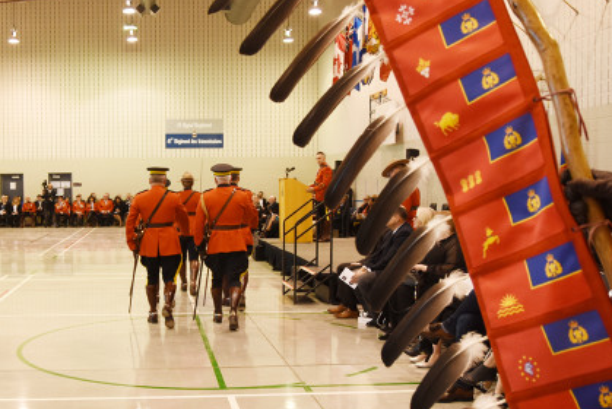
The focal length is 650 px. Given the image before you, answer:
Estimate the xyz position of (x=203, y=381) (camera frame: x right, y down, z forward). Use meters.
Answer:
(-0.90, 1.54, 5.66)

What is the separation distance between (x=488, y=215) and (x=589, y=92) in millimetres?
9539

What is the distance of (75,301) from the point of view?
9519 mm

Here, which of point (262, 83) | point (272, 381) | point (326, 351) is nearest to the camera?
point (272, 381)

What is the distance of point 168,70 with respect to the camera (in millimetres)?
26136

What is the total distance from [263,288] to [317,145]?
16115mm

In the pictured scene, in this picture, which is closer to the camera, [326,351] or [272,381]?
[272,381]

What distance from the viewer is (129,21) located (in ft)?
79.9

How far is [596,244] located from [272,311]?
8.17 m

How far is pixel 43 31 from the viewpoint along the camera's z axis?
25.4 meters

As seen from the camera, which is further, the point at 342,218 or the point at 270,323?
the point at 342,218

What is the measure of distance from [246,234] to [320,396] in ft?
10.3

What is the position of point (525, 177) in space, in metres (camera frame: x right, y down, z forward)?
(0.39, -0.05, 1.20)

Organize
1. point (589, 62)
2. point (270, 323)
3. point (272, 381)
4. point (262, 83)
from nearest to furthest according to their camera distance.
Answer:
1. point (272, 381)
2. point (270, 323)
3. point (589, 62)
4. point (262, 83)

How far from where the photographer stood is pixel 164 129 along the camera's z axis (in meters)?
26.3

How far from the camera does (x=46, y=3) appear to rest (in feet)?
83.4

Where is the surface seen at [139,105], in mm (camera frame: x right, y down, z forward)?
(-6810, -4028, 26111)

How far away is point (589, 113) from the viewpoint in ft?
32.2

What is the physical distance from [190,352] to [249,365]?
77cm

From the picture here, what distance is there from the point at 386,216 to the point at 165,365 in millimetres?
5339

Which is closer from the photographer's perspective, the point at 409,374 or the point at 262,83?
the point at 409,374

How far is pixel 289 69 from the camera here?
54.6 inches

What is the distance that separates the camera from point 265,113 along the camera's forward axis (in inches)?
1042
